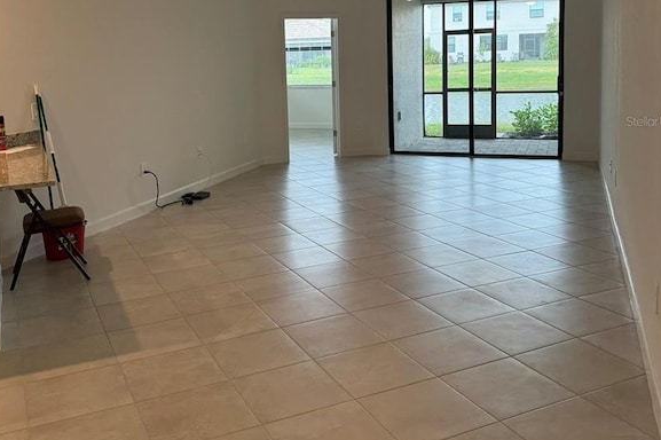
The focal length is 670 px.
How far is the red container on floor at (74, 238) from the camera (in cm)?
500.4
